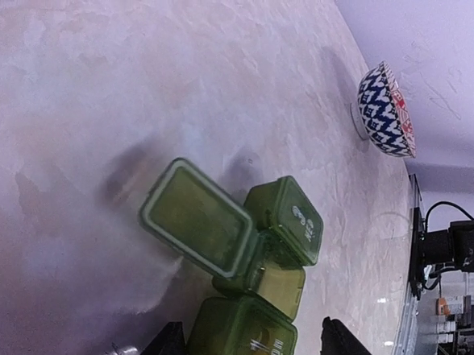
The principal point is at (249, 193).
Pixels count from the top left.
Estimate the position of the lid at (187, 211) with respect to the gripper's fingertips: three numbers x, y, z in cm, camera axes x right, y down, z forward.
(-2.2, -4.5, 0.0)
